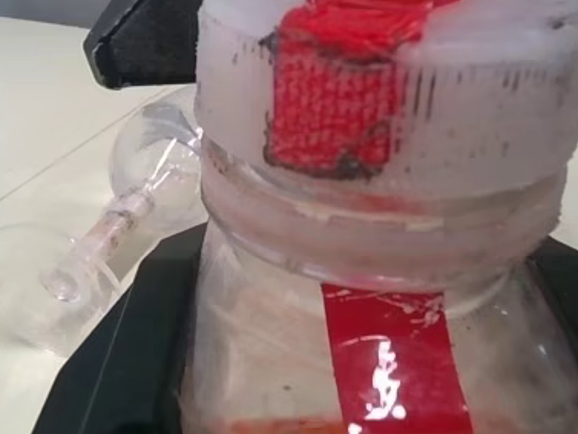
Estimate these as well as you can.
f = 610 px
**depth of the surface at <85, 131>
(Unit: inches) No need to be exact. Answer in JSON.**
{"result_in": 17}

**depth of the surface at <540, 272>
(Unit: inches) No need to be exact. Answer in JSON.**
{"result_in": 3}

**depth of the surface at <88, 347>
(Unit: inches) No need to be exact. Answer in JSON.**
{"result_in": 3}

